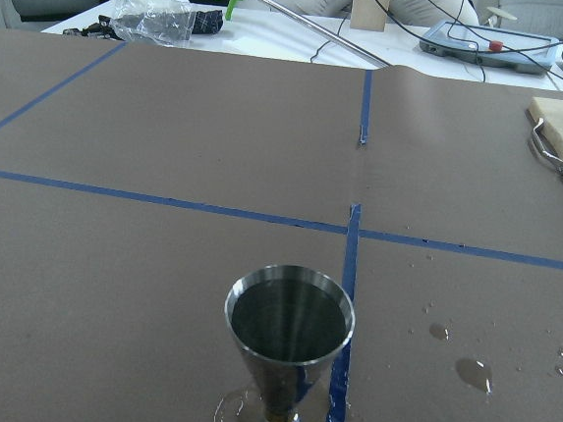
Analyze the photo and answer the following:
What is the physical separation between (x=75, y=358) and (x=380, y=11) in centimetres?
117.3

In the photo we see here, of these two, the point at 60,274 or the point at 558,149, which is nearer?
the point at 60,274

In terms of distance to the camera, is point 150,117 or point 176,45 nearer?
point 150,117

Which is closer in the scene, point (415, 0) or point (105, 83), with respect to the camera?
point (105, 83)

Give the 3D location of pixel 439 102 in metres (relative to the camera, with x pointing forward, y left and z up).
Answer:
(0.619, -0.213, 0.146)

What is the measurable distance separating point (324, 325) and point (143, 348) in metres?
0.149

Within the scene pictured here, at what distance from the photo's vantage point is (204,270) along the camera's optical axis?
0.344 metres

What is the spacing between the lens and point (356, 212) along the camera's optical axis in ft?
1.352

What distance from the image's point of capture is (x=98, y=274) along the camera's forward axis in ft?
1.098

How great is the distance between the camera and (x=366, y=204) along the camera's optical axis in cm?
42.3

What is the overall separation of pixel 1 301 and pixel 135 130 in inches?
10.13

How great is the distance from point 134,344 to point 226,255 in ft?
0.327

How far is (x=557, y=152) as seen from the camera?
20.04 inches

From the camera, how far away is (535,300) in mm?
338

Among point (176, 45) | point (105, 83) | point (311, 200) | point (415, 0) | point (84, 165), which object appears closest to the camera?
point (311, 200)

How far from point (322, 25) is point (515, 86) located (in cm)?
71.3

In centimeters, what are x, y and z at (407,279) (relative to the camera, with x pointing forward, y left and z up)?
(34.8, -9.5, -5.2)

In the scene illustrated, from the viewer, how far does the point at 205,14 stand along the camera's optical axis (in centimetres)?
111.2

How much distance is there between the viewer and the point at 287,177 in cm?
45.4

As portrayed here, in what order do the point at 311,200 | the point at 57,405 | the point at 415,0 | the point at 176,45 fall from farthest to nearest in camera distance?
1. the point at 415,0
2. the point at 176,45
3. the point at 311,200
4. the point at 57,405

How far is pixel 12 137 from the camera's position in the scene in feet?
1.602

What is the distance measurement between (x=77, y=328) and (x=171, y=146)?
0.800ft

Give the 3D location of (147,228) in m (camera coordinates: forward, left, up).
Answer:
(0.380, 0.112, -0.014)
